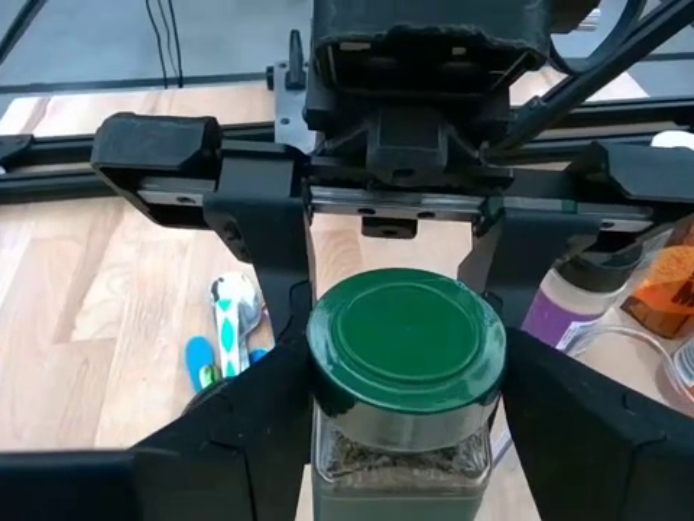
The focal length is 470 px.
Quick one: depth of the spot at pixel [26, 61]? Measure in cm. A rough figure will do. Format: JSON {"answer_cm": 222}
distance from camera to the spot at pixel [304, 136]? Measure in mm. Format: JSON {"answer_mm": 439}
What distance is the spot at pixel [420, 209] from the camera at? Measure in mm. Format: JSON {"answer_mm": 150}
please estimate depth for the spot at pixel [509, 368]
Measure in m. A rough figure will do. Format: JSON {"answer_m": 0.09}
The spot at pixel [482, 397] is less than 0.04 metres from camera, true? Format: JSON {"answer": false}
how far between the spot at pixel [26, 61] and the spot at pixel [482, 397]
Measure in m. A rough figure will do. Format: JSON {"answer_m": 2.79}
